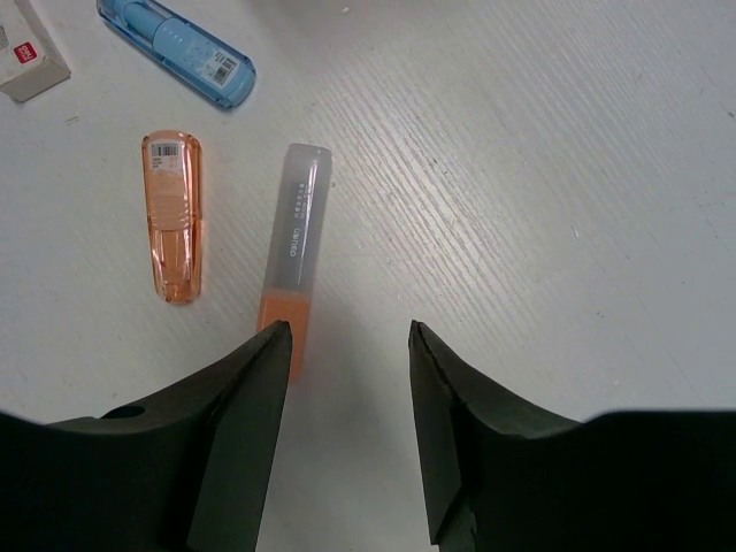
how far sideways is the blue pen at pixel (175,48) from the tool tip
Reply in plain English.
Something like 8.9 cm left.
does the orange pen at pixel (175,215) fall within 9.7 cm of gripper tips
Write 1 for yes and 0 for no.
0
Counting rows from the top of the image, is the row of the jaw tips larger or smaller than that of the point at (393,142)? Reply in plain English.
The row number is larger for the jaw tips.
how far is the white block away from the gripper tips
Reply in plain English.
Something like 21.0 cm.
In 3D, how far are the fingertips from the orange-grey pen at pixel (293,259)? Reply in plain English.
It measures 8.1 cm.
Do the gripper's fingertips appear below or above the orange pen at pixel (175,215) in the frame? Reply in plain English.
The gripper's fingertips appear below the orange pen at pixel (175,215) in the frame.
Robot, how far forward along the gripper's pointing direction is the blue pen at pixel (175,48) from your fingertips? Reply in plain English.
Something like 14.4 cm.
